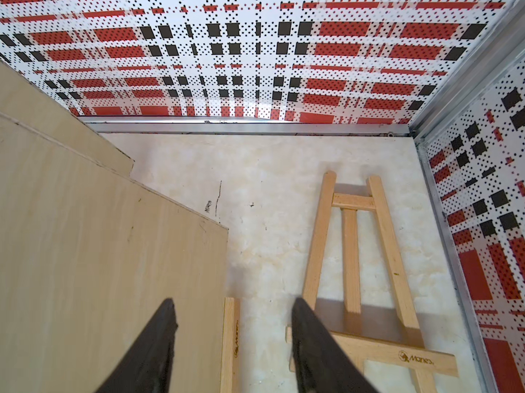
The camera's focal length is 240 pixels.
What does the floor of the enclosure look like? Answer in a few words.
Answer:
Pale, cream mottled surface
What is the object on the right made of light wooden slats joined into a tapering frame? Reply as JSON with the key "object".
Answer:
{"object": "easel"}
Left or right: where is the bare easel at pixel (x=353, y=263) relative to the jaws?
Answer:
Right, I think.
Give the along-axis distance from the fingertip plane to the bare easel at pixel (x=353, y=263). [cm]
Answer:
Still 21.5 cm.
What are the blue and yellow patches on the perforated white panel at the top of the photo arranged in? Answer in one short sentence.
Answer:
The patches on that panel are red and black, not blue and yellow, and they form a plaid-like pattern.
